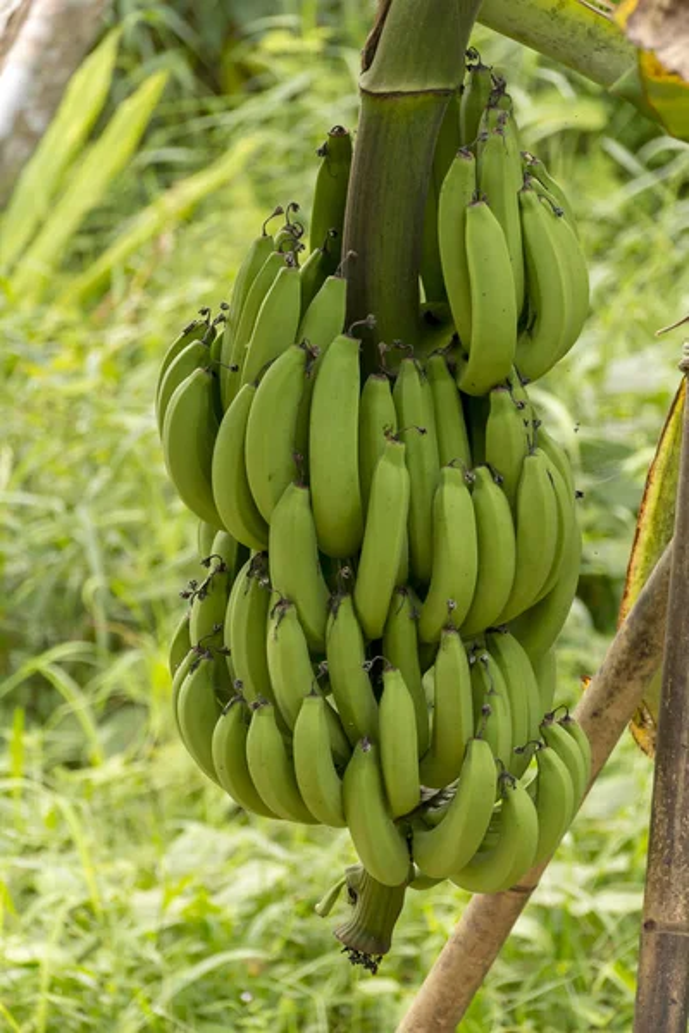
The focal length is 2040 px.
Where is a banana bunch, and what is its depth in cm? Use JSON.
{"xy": [390, 536], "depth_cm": 150.9}
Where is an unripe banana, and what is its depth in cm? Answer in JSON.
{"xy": [419, 463], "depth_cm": 154.3}
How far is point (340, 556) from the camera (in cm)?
156.8
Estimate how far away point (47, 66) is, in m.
1.99
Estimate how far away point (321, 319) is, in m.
1.54
